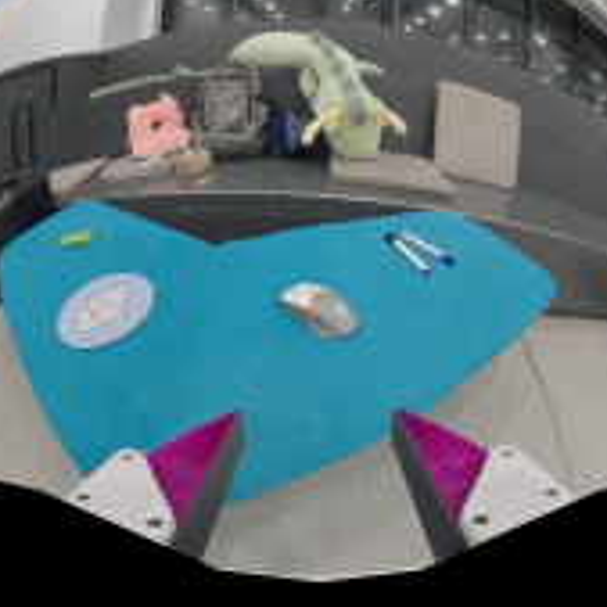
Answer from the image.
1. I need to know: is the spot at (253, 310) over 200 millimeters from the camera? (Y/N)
Y
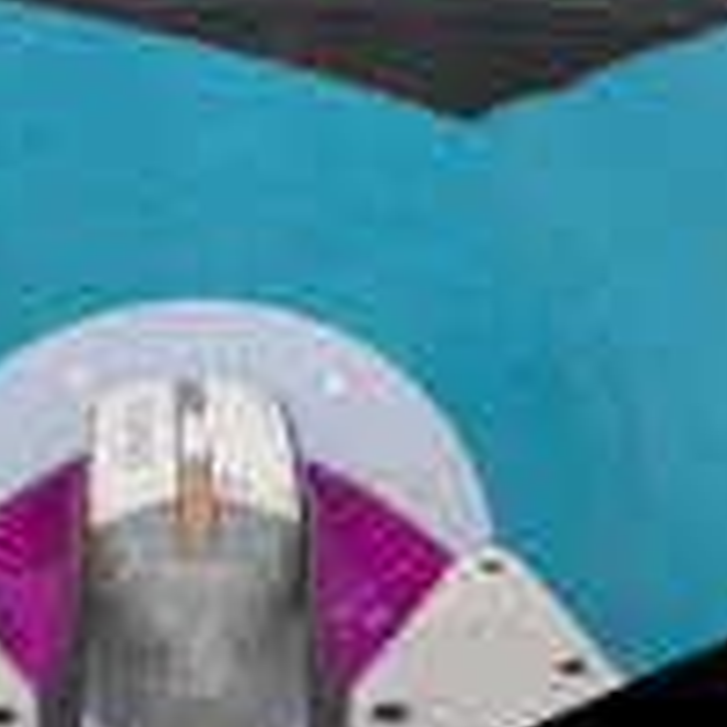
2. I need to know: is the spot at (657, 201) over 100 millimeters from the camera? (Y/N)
Y
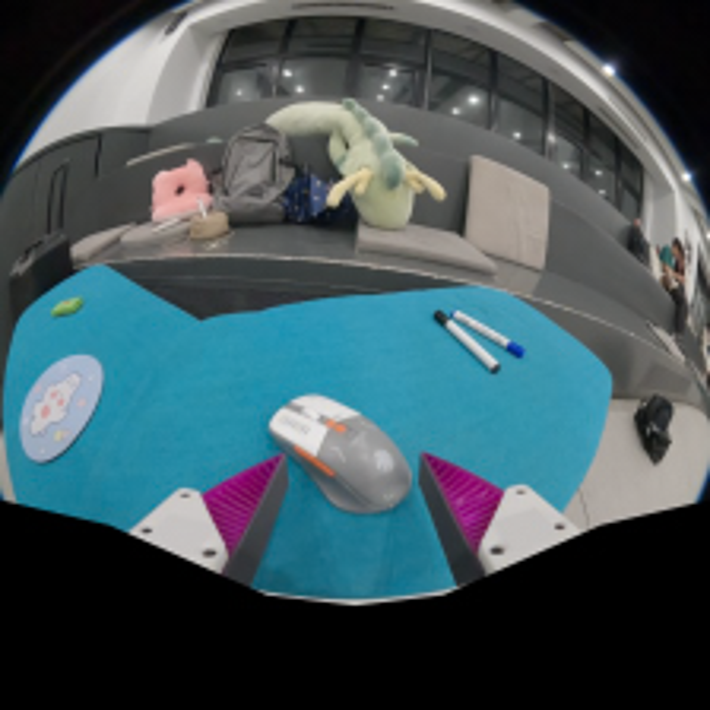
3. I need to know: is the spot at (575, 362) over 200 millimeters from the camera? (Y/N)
Y
